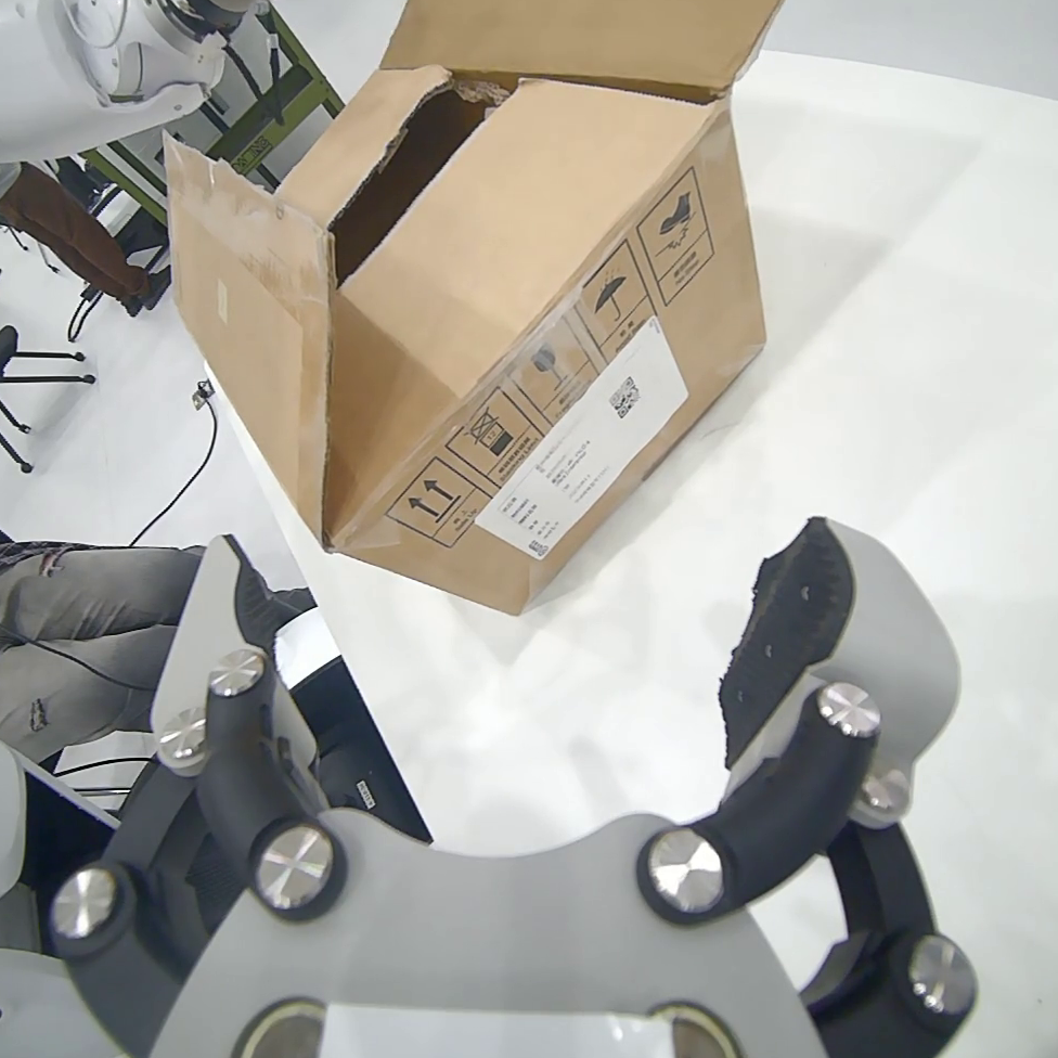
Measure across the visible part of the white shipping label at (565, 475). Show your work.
Real span: about 13.2 cm
Opposite edges: (507, 542), (672, 353)
Apparent span = sqrt((672 - 507)^2 + (542 - 353)^2) = 251 px
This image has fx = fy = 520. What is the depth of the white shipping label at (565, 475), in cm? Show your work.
Depth = focal length * real span / apparent span = 520 * 13.2 / 251 = 27.3 cm
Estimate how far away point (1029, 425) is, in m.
0.235
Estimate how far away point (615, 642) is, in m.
0.304
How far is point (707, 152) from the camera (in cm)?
20.2
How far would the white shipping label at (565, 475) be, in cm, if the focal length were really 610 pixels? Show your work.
Depth = focal length * real span / apparent span = 610 * 13.2 / 251 = 32.1 cm
